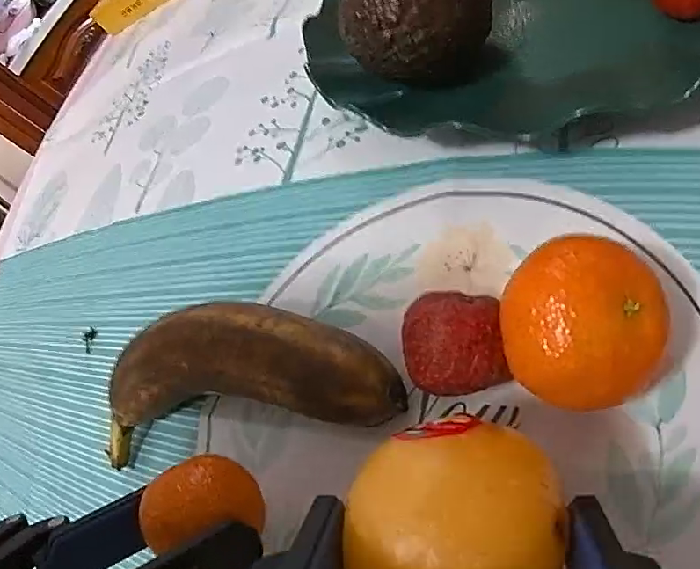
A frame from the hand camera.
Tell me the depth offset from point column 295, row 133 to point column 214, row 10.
approximately 15.8 centimetres
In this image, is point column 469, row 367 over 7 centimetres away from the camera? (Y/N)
Y
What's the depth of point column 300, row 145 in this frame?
approximately 26.0 centimetres
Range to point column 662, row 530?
approximately 11.3 centimetres
